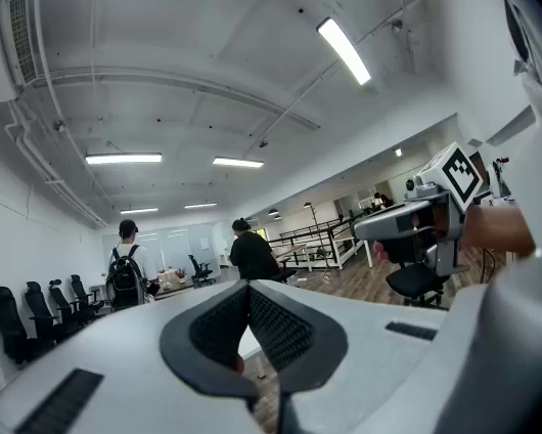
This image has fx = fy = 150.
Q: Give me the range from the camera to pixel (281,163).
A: ~14.4ft
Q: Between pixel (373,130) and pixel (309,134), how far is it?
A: ~5.1ft
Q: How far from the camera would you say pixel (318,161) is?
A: ~11.8ft
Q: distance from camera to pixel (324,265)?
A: ~13.0ft
